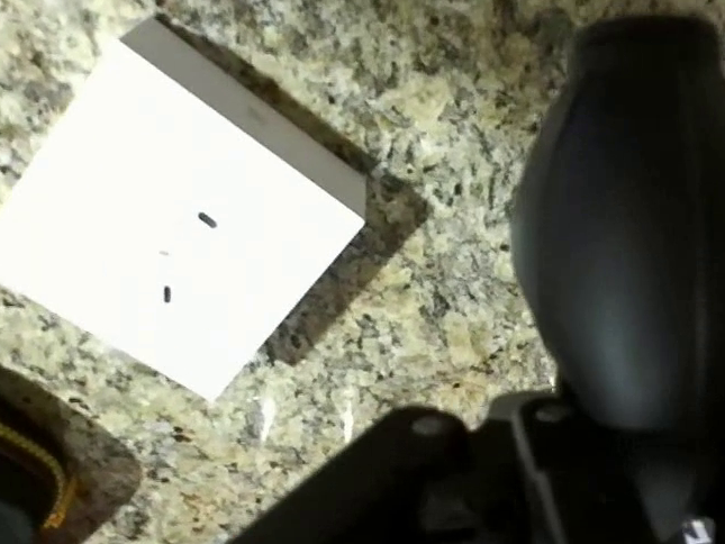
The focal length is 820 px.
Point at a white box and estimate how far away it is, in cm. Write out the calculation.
Position in the image: (170, 214)
Opposite edges: (53, 127), (305, 294)
Apparent size = sqrt((305 - 53)^2 + (294 - 127)^2) = 302 px
Physical size ≈ 10.0 cm
Distance from the camera = focal length * physical size / apparent size = 820 * 10.0 / 302 = 27.2 cm
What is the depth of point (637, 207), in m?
0.12
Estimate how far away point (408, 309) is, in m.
0.37
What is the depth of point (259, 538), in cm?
9.8
